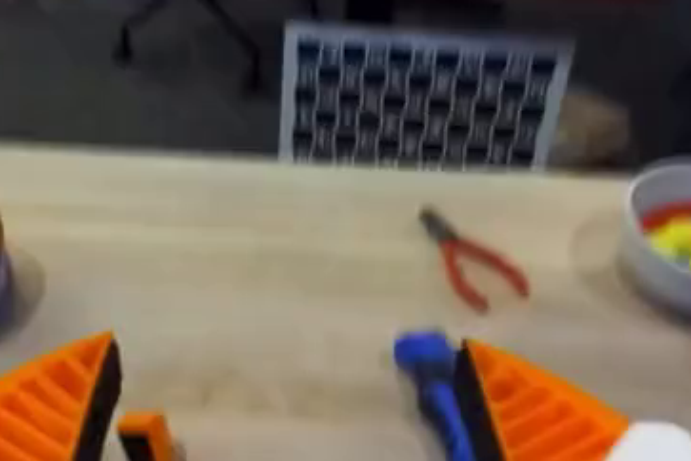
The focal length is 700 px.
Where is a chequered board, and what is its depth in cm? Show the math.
Pixel: (419, 98)
Endpoints: (282, 90), (559, 108)
Apparent size = sqrt((559 - 282)**2 + (108 - 90)**2) = 278 px
Actual size ~ 62.9 cm
Depth = focal length * actual size / apparent size = 700 * 62.9 / 278 = 158.4 cm
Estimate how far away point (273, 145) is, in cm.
229.0
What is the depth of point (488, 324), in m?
0.581
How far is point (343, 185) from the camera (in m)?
0.706
